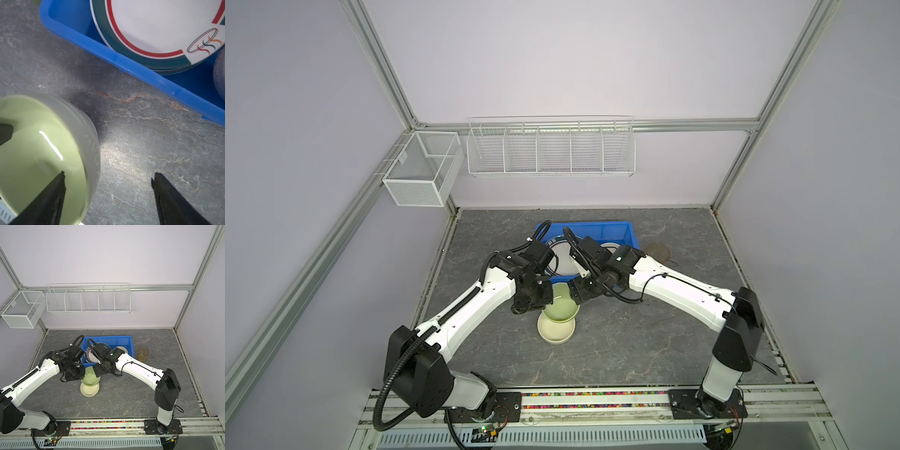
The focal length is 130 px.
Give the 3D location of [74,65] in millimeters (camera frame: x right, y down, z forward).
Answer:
(-76, -88, 246)

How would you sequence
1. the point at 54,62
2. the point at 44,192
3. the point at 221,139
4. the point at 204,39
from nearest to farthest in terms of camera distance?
the point at 44,192 < the point at 204,39 < the point at 221,139 < the point at 54,62

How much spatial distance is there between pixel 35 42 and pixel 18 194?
25.7 cm

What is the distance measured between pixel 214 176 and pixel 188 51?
0.20m

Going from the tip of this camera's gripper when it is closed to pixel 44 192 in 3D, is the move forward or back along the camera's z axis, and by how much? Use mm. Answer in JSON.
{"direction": "back", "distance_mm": 24}

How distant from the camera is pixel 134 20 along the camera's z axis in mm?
181

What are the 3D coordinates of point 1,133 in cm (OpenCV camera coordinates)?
(-10.8, 1.9, 12.1)

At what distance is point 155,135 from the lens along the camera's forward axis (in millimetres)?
236

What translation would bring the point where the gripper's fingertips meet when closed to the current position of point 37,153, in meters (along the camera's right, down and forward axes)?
(-0.088, -0.001, 0.056)

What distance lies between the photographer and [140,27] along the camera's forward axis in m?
0.18

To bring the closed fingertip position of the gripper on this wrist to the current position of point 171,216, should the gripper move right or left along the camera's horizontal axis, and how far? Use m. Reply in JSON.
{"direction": "right", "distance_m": 0.037}

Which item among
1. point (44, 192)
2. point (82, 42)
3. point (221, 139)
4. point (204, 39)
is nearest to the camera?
point (44, 192)

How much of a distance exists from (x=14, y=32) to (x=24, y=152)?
25.6 centimetres

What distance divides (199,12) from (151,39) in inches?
2.66

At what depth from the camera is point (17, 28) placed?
25.7 centimetres

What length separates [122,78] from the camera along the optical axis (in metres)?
0.23

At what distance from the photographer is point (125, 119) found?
9.51 inches

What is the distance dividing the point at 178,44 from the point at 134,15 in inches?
2.88

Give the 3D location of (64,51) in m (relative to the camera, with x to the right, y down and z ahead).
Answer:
(-0.096, -0.114, 0.246)

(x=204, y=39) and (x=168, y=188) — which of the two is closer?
(x=168, y=188)

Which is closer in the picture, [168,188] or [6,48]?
[168,188]

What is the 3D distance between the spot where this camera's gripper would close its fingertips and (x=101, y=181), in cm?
18.9

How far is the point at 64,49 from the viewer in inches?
9.65

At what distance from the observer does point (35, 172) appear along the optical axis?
146mm

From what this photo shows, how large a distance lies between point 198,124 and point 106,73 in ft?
0.60

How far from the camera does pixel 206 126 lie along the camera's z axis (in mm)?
221
